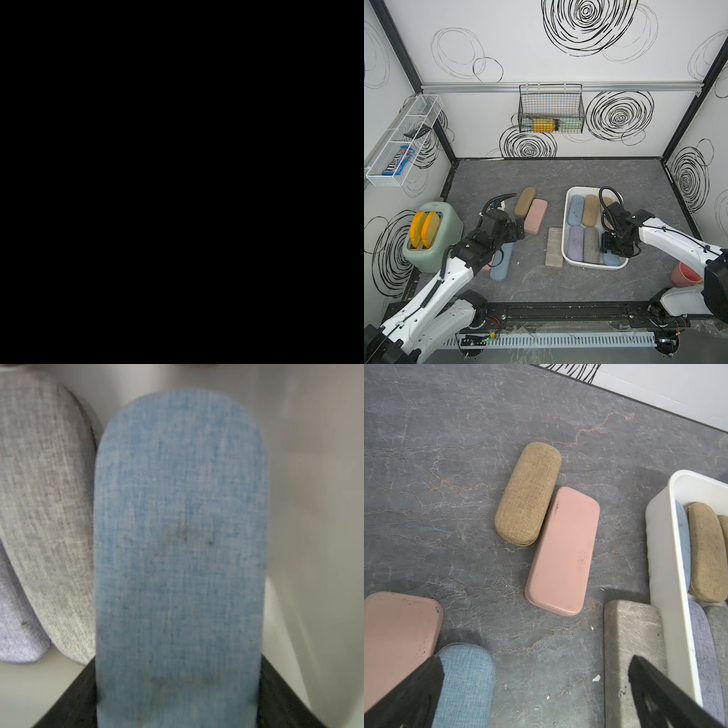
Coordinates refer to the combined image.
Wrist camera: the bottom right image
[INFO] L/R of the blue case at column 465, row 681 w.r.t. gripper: left
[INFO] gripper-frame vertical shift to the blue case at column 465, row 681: 0.09 m down
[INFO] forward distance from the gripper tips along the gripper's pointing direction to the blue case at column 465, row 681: 0.05 m
